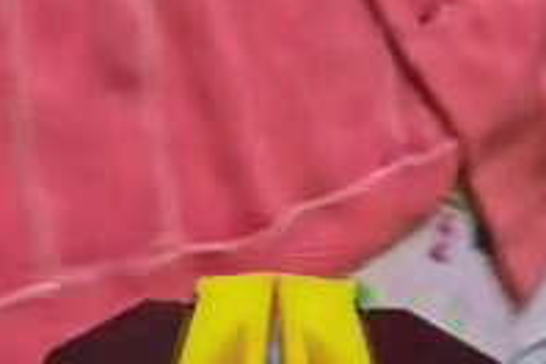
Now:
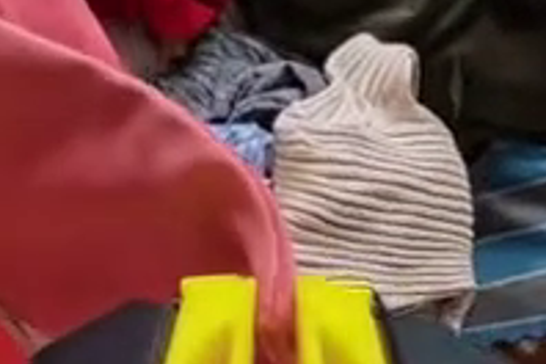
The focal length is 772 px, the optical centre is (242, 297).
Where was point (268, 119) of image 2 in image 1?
out of view
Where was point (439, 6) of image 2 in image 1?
out of view
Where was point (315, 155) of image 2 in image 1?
out of view
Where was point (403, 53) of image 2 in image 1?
out of view
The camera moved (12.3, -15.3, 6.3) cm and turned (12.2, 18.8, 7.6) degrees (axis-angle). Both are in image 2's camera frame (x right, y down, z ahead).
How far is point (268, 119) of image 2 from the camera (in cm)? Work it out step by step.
Same point in image 1: out of view, so can't triangulate
Estimated depth ≈ 65.9 cm
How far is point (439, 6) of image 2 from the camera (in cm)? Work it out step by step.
Same point in image 1: out of view, so can't triangulate
Estimated depth ≈ 80.4 cm
